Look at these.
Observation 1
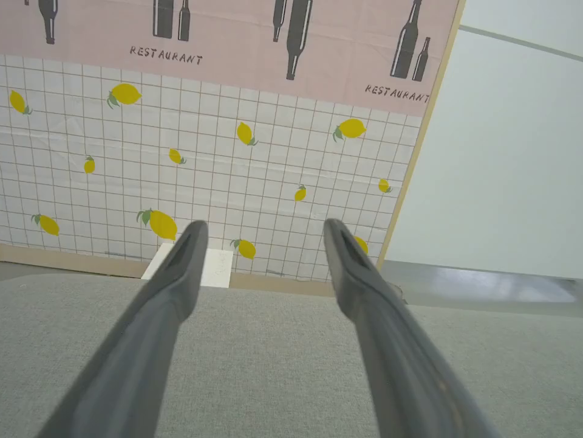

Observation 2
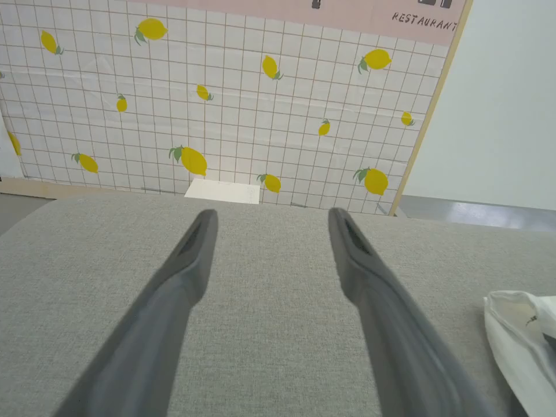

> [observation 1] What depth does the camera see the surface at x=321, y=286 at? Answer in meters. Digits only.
1.018
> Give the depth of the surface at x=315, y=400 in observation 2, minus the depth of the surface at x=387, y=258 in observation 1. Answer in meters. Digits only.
-1.018
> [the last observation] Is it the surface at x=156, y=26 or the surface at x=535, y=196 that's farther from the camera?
surface at x=535, y=196
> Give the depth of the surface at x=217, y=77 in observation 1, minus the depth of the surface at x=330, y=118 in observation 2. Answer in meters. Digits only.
-0.118
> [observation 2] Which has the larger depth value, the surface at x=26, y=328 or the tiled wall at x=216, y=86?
tiled wall at x=216, y=86
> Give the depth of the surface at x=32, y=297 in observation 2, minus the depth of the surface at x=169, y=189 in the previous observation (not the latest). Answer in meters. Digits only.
-0.588
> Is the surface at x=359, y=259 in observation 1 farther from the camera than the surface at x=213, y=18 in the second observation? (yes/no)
no
